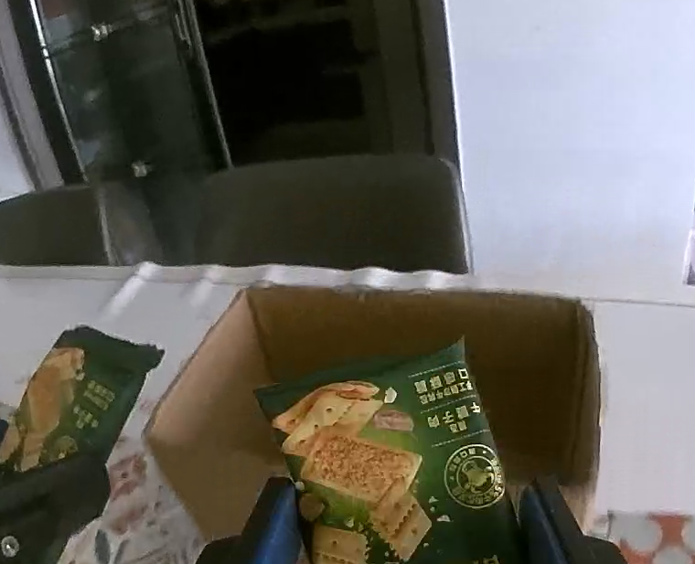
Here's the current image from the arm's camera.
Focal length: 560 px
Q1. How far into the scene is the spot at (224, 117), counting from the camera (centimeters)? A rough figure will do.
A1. 172 centimeters

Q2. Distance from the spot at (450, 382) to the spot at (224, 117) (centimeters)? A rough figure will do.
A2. 174 centimeters

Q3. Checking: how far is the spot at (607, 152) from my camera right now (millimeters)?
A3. 1208 millimeters

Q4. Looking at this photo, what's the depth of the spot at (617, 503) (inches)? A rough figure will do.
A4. 14 inches

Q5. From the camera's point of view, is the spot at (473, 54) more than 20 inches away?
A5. yep

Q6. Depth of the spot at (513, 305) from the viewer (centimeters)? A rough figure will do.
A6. 33 centimeters

